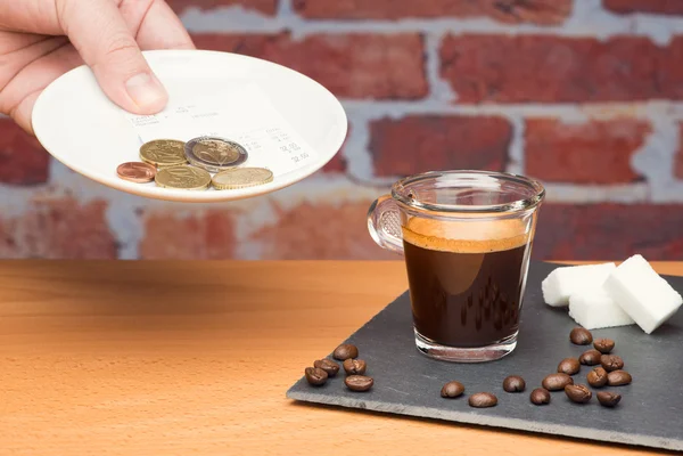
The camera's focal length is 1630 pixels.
Report the depth value at the white saucer located at (183, 78). [cm]
Answer: 70.0 centimeters.
How far away does the gold coin located at (241, 178) sit from the point where this was shot? [cm]
Answer: 61.8 centimeters.
the camera and the white sugar cube located at (573, 282) more than 100 centimeters apart?
Answer: No.
From this vantage point, how far off is the coin located at (214, 153)? [cm]
Answer: 64.6 centimeters.
